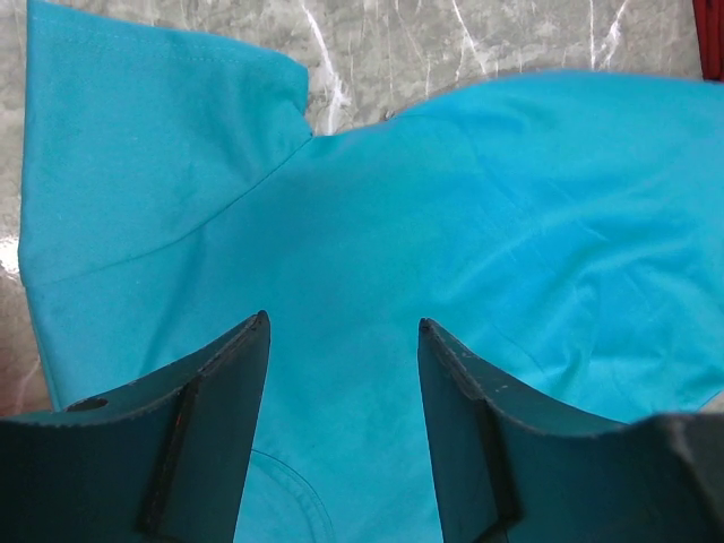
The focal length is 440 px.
### What is the Euclidean distance between the surface at (215, 313) and the surface at (448, 69)? Use a full sentence.
distance from the surface at (215, 313) to the surface at (448, 69) is roughly 232 millimeters

### Which would the camera see as farther away: the surface at (703, 372) or the surface at (215, 313)? Use a full sentence.
In this photo, of the surface at (703, 372) and the surface at (215, 313), the more distant one is the surface at (703, 372).

### Estimate the distance from the camera to the surface at (118, 246). Tell me briefly.
The depth of the surface at (118, 246) is 241 millimeters.

